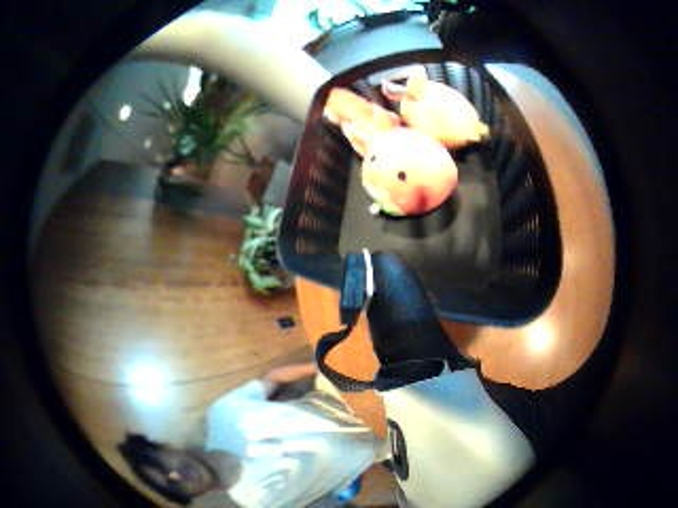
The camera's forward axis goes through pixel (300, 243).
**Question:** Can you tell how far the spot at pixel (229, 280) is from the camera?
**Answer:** 1075 millimeters

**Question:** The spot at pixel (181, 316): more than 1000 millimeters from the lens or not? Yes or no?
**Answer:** No

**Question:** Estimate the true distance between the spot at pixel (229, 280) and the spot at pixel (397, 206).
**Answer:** 1122 millimeters

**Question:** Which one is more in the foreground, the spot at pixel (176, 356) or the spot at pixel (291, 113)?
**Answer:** The spot at pixel (176, 356)

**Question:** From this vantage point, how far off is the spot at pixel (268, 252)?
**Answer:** 1083 millimeters

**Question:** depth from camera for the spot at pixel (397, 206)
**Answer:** 194 millimeters

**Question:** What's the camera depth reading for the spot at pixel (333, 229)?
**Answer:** 306 millimeters

